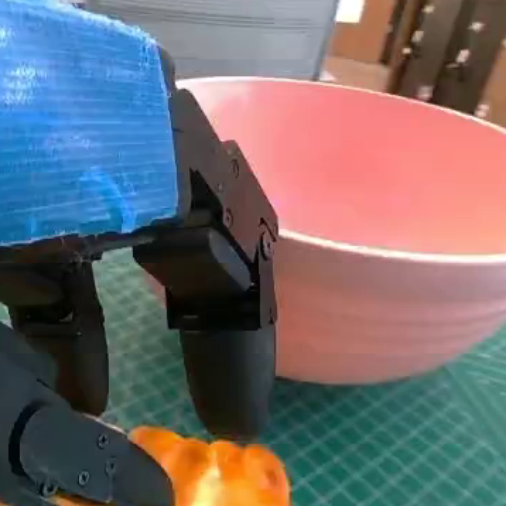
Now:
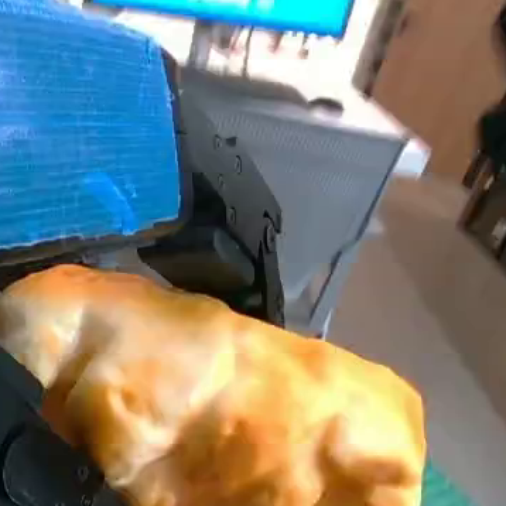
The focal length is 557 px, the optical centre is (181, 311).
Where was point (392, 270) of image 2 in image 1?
hidden
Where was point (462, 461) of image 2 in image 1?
hidden
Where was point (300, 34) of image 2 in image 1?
out of view
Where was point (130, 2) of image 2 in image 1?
out of view
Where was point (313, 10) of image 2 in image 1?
out of view
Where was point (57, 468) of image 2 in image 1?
on the gripper
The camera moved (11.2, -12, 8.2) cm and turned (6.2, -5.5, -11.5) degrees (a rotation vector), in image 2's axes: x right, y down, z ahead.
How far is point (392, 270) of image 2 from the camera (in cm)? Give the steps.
In image 1: hidden, so can't triangulate
Depth ≈ 244.2 cm
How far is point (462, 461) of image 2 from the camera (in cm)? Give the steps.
In image 1: hidden, so can't triangulate
Depth ≈ 148.4 cm
